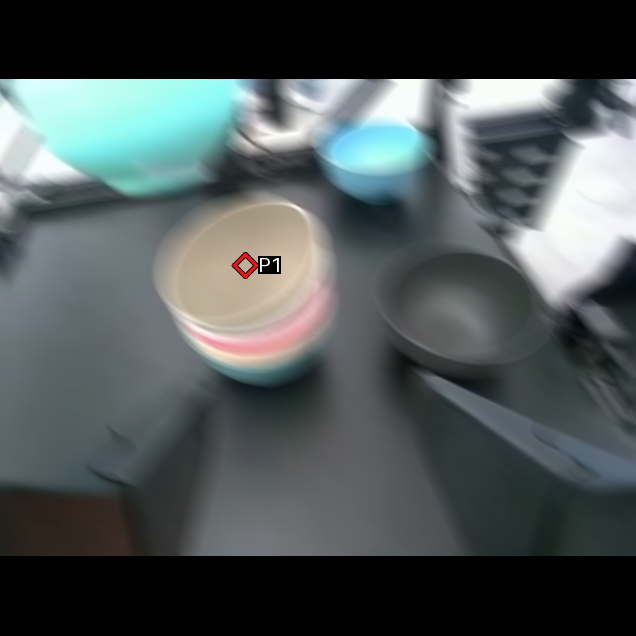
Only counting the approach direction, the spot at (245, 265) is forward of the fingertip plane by 13.5 in.
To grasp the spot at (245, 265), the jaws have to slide left.
